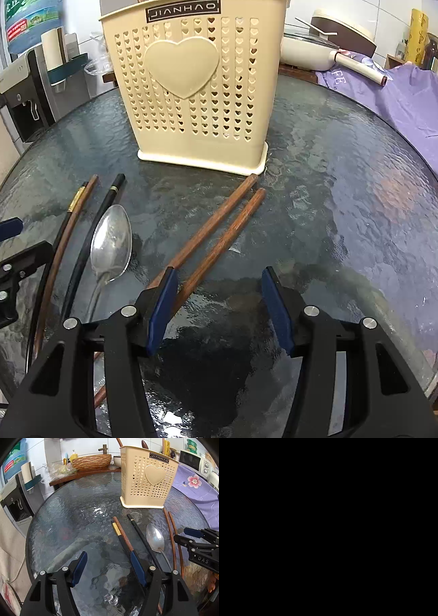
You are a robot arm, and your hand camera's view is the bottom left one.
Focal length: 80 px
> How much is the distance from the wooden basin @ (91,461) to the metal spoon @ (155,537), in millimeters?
703 mm.
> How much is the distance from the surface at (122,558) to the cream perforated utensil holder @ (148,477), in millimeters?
173 mm.
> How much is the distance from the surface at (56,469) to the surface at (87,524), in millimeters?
738 mm.
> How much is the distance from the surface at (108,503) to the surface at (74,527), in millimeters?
116 mm.
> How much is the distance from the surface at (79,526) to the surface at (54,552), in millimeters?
79 mm.
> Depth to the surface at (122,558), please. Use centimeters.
13.1 cm.
